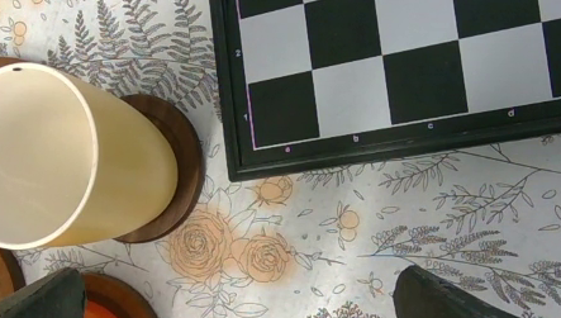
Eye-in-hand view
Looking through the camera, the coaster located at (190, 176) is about 316 mm away.
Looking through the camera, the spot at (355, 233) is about 294 mm away.
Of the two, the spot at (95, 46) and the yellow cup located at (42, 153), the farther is the spot at (95, 46).
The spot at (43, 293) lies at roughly 115 mm from the camera.
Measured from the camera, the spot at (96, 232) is 247 mm away.
